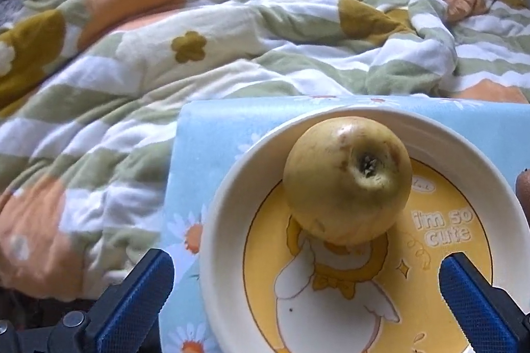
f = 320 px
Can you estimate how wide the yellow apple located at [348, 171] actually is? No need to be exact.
7 centimeters
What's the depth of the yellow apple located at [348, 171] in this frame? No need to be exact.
14 centimeters
